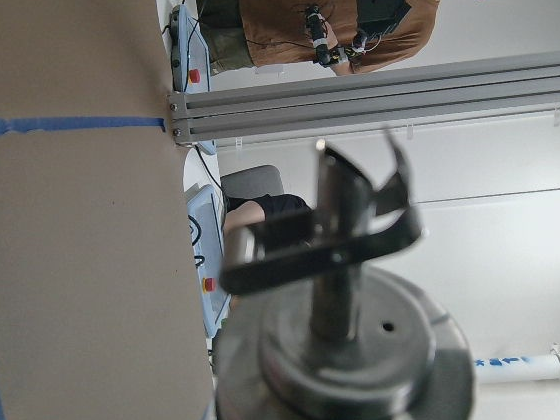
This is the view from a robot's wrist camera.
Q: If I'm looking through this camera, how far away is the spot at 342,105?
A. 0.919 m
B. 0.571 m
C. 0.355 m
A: B
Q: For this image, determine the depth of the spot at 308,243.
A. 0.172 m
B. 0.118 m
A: A
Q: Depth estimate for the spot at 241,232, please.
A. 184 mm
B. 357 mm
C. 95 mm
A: A
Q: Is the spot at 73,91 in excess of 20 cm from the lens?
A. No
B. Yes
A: B
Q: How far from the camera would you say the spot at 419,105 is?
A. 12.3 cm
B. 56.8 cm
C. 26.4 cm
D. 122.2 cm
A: B
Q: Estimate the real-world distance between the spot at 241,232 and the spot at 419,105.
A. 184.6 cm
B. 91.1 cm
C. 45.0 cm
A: C
